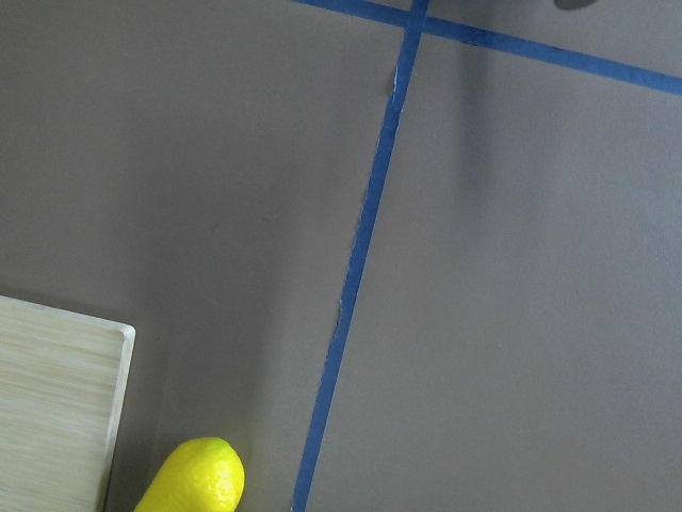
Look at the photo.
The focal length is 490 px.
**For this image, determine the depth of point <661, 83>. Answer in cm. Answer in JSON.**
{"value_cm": 30.8}

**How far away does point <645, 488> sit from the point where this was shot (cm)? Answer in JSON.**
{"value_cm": 33.1}

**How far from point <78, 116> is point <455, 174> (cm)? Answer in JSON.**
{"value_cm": 24.1}

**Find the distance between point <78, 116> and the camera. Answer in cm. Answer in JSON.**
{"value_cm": 31.0}

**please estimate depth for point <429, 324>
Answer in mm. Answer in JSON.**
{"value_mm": 321}

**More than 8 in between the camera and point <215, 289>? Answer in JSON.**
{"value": true}

